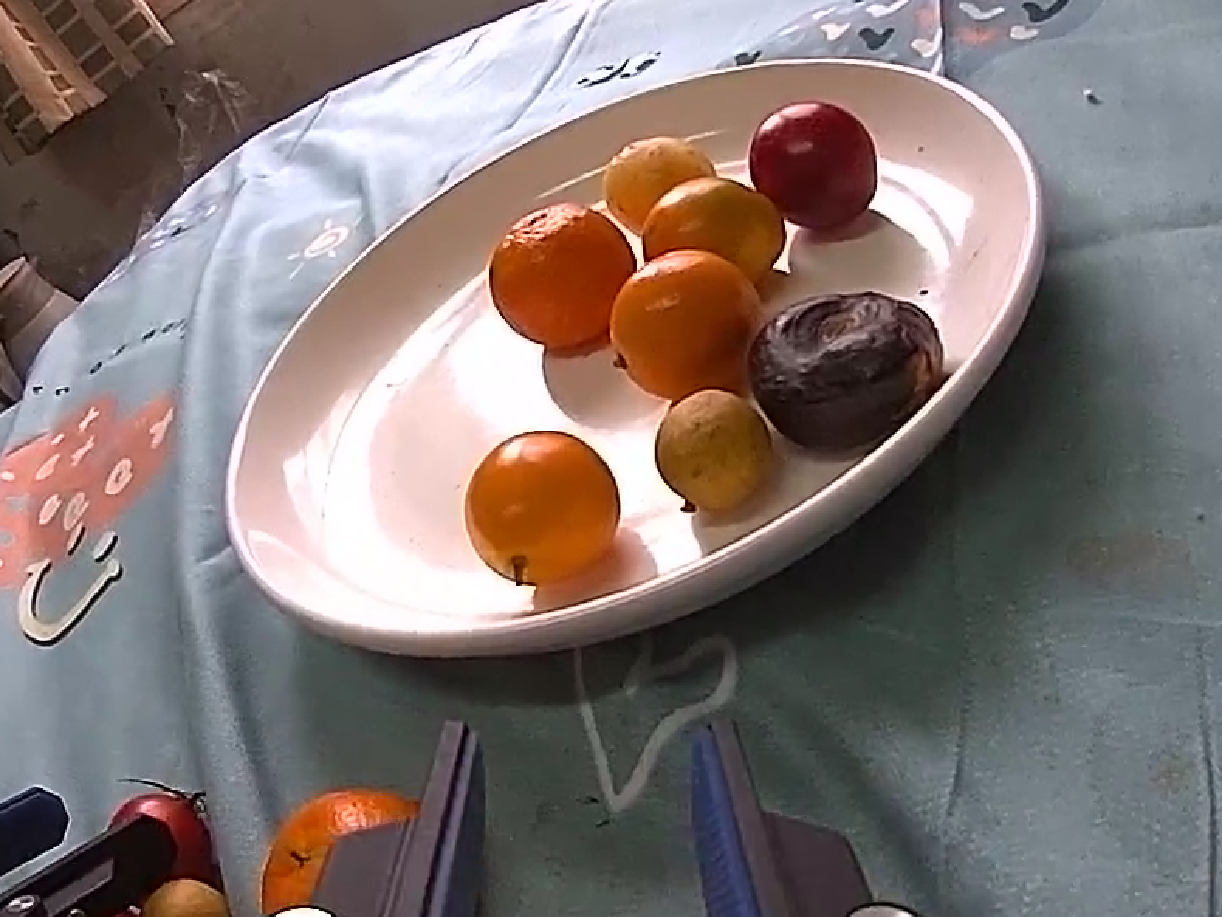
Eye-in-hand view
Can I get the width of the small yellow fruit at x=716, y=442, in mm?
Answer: I'd say 26 mm.
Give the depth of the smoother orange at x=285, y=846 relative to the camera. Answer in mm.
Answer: It's about 181 mm away.
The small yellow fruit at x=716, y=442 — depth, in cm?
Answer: That's 20.9 cm.
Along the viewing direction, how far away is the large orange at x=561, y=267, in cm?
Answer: That's 27.9 cm.
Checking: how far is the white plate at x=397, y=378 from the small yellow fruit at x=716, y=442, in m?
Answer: They're about 0.161 m apart.
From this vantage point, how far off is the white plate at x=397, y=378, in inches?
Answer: It's roughly 13.1 in from the lens.
